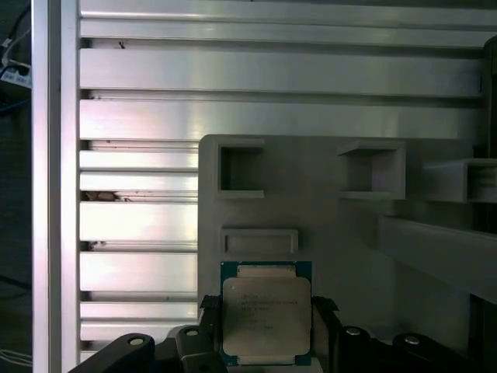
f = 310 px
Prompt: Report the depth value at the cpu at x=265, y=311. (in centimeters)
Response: About 14 centimeters

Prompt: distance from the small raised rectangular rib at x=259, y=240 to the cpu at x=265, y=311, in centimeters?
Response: About 9 centimeters

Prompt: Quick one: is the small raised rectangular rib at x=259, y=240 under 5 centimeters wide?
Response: Yes

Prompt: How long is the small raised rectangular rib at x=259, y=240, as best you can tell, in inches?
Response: About 2 inches

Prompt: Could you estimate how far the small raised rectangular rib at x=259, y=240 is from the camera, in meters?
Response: About 0.23 meters

